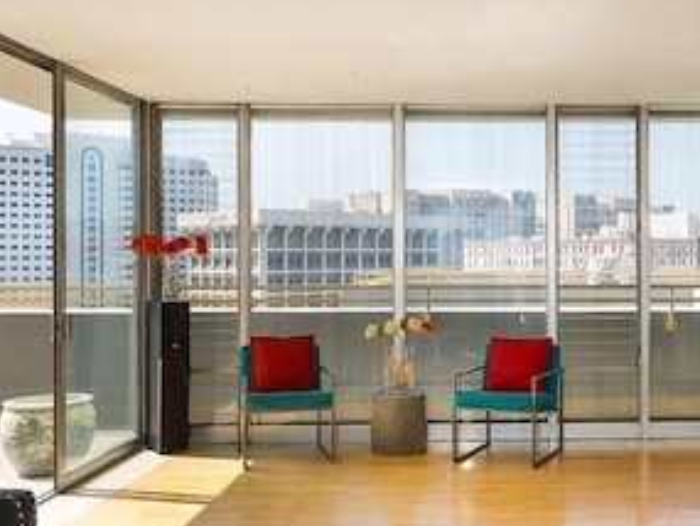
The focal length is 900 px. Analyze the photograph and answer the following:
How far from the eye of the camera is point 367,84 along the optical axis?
20.2 feet

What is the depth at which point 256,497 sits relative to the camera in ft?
17.3

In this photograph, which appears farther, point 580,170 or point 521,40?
point 580,170

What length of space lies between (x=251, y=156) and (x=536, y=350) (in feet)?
8.80

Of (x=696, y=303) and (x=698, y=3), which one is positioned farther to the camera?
(x=696, y=303)

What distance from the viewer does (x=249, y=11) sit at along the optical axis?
14.5 ft

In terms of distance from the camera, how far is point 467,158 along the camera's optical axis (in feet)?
23.2

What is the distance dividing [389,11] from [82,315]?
2865 millimetres

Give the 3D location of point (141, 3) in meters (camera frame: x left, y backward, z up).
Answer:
(0.93, -4.36, 1.18)

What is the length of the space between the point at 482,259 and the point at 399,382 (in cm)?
120

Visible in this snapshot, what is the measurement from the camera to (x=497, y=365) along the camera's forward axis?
6.34 meters

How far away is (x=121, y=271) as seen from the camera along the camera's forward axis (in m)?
6.66

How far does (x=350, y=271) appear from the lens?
23.5 feet

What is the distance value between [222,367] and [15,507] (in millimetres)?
4434

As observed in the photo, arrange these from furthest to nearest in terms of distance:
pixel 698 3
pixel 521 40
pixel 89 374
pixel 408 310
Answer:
pixel 408 310 → pixel 89 374 → pixel 521 40 → pixel 698 3

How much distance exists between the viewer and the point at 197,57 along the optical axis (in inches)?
217

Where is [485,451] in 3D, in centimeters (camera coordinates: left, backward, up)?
(-99, -642, -137)

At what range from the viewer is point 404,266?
7.10 metres

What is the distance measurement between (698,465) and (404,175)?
122 inches

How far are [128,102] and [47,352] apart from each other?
7.19ft

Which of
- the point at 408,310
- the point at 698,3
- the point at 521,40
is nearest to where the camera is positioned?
the point at 698,3

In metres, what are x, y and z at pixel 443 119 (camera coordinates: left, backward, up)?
(-0.75, -7.10, 1.12)

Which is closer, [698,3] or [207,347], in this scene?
[698,3]
